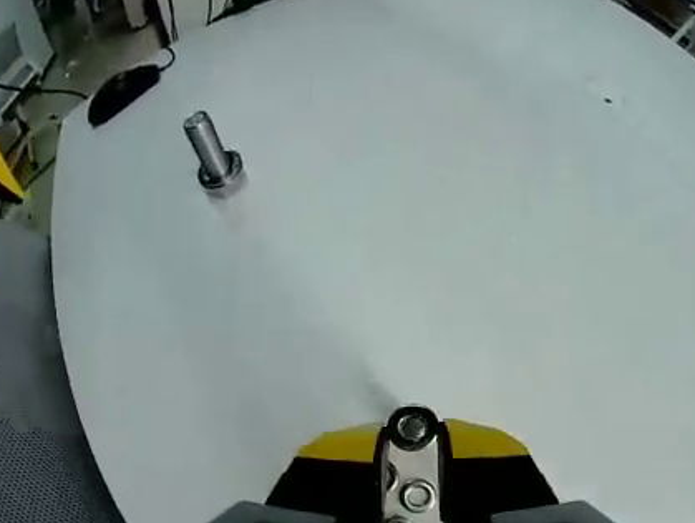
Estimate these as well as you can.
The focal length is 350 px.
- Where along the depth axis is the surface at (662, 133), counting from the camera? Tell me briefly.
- Roughly 265 millimetres.
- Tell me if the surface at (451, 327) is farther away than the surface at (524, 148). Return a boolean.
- false
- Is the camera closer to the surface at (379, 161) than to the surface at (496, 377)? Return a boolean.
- false
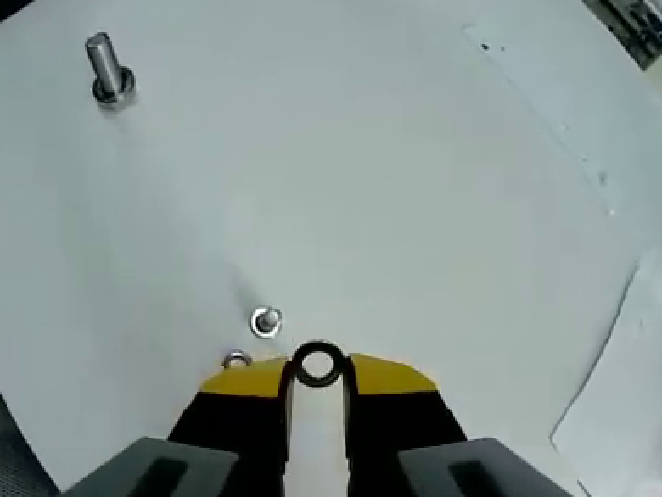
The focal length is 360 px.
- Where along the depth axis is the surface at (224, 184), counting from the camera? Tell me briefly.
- Roughly 240 millimetres.
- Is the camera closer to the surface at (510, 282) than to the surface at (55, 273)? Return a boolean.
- false
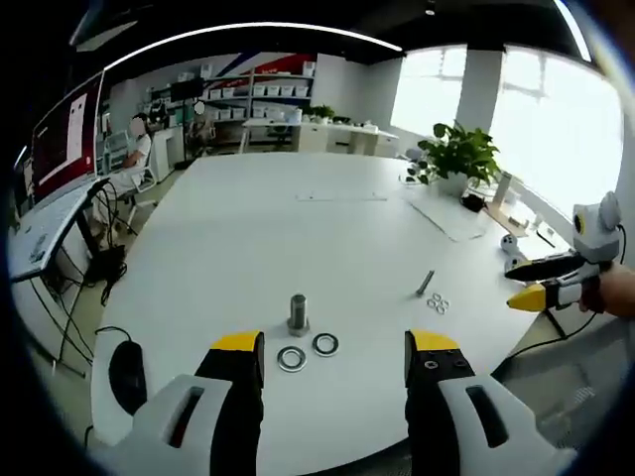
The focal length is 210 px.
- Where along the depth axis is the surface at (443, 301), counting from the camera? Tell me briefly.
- Roughly 339 millimetres.
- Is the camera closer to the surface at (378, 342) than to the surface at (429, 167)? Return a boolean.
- true
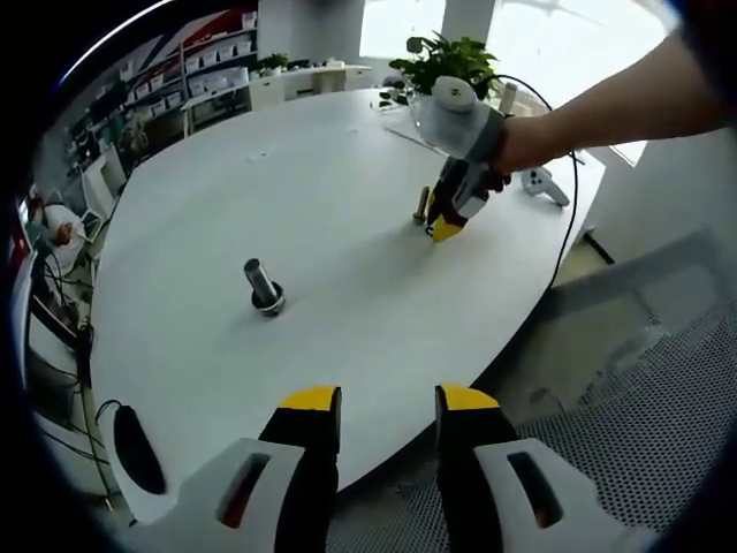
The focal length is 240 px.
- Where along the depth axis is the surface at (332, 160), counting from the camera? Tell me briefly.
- Roughly 450 millimetres.
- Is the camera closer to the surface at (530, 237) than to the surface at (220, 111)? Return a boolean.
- true
